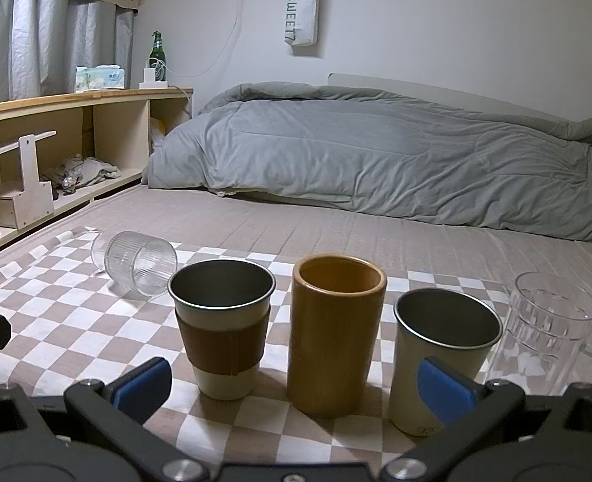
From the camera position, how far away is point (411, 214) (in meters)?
1.073

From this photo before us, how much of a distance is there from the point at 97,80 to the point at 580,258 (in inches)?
61.45

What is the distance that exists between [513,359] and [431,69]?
4.403ft

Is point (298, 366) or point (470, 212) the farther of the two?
point (470, 212)

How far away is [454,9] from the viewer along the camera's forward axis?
1.193m

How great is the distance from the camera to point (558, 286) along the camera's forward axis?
261 millimetres

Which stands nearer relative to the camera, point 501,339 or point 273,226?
point 501,339

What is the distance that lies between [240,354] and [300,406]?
0.231ft

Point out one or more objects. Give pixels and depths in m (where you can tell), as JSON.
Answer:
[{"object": "orange-brown tumbler", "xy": [333, 335], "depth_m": 0.261}, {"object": "clear glass mug", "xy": [546, 330]}, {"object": "cream metal cup", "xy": [441, 351]}]

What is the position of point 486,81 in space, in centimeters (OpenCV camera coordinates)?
(73.6, -63.2, 126.5)

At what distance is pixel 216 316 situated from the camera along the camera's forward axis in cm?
25.6

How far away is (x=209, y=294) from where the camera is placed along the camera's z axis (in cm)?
32.0

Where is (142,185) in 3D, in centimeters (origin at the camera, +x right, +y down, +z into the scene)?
(-49.3, -18.2, 115.3)

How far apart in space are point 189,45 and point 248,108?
490mm

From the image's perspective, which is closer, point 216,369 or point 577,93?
point 216,369

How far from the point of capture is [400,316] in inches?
10.38

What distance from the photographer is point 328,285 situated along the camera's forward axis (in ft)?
1.010

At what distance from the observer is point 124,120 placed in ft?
3.961
